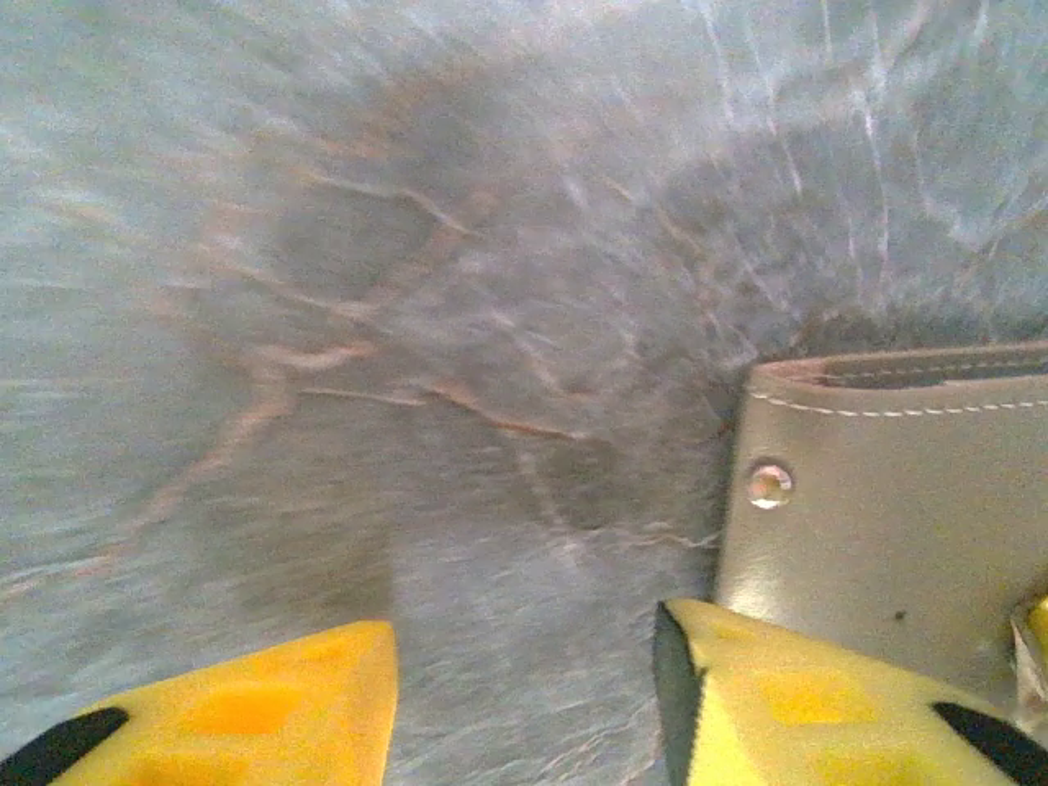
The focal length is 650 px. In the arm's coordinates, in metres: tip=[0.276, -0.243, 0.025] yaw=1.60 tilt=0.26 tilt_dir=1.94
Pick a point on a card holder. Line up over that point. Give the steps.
Card holder: pixel (886, 533)
Where the gripper would land: (506, 582)
Offset right in the picture ≈ 0.056 m
Offset up in the picture ≈ 0.010 m
Picture right, in the arm's axes = (cos(yaw), sin(yaw)) = (cos(1.60), sin(1.60)) = (-0.029, 1.000)
Picture up, in the arm's axes = (-sin(yaw), cos(yaw)) = (-1.000, -0.029)
Move = offset right · picture right + offset up · picture up = 0.056 · (-0.029, 1.000) + 0.010 · (-1.000, -0.029) = (-0.012, 0.056) m
Goal = tip + move = (0.276, -0.243) + (-0.012, 0.056) = (0.264, -0.187) m
Distance to move = √((-0.012)² + 0.056²) = 0.057 m
Lined up before the move (within 0.02 m)? 0.057 ≥ 0.02, so no
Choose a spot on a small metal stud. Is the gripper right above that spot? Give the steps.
Small metal stud: pixel (770, 490)
Where the gripper would land: (506, 582)
Offset right in the picture ≈ 0.039 m
Offset up in the picture ≈ 0.017 m
Picture right, in the arm's axes = (cos(yaw), sin(yaw)) = (cos(1.60), sin(1.60)) = (-0.029, 1.000)
Picture up, in the arm's axes = (-sin(yaw), cos(yaw)) = (-1.000, -0.029)
Move = offset right · picture right + offset up · picture up = 0.039 · (-0.029, 1.000) + 0.017 · (-1.000, -0.029) = (-0.018, 0.039) m
Goal = tip + move = (0.276, -0.243) + (-0.018, 0.039) = (0.258, -0.204) m
Distance to move = √((-0.018)² + 0.039²) = 0.043 m
Lined up (within 0.02 m)? 0.043 ≥ 0.02, so no
